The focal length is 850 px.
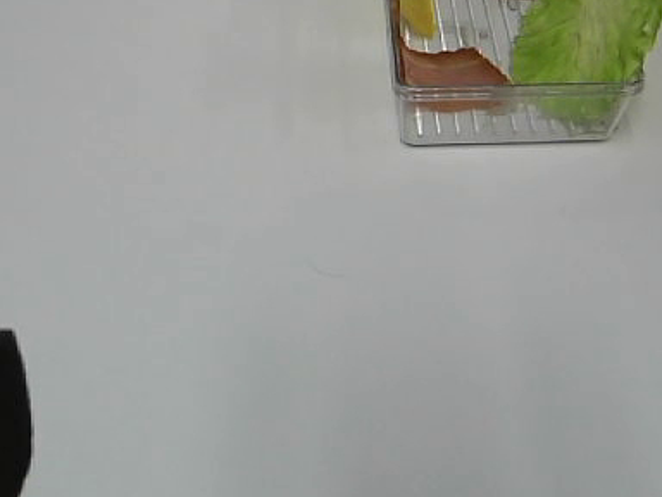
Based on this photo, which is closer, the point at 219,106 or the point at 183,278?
the point at 183,278

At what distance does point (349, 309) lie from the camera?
1.350ft

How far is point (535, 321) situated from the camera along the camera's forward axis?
1.334 feet

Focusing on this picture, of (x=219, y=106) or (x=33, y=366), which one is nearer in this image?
(x=33, y=366)

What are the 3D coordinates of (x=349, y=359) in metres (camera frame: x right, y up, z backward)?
(0.008, -0.050, -0.396)

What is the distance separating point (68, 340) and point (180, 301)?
5.2cm

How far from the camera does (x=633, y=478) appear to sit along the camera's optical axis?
1.192 feet

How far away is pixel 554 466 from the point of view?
0.366 m

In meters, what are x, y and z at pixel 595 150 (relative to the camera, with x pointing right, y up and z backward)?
(0.149, 0.054, -0.470)

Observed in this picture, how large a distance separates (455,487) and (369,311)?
0.090 m

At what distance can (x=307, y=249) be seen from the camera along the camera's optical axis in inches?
17.02

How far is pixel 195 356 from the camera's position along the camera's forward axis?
39.8 cm

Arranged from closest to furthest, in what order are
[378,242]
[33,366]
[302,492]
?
[302,492]
[33,366]
[378,242]

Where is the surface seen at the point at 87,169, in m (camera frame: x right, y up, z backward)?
(-0.131, 0.043, -0.463)

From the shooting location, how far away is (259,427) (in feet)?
1.242

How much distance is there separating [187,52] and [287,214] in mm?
141

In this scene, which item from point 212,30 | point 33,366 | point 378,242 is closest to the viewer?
point 33,366

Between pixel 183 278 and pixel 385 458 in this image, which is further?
pixel 183 278

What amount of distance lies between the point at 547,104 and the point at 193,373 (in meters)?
0.229

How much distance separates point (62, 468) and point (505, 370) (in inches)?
7.64

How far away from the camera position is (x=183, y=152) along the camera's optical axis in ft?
1.543

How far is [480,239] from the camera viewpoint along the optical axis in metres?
0.435

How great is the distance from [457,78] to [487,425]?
0.698 ft
